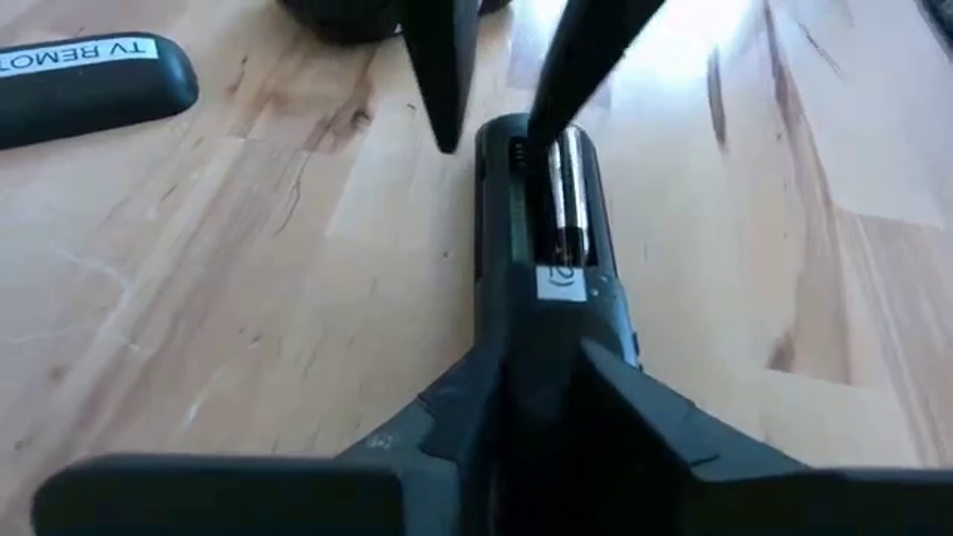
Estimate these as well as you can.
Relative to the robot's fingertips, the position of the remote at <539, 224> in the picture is higher.
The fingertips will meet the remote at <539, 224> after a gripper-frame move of 0.006 m to the right, 0.022 m up and 0.035 m forward.
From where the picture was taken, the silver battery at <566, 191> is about 0.138 m away.
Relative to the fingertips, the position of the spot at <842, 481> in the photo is lower.
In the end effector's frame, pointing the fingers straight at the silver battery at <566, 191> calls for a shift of 0.014 m to the right and 0.030 m up.
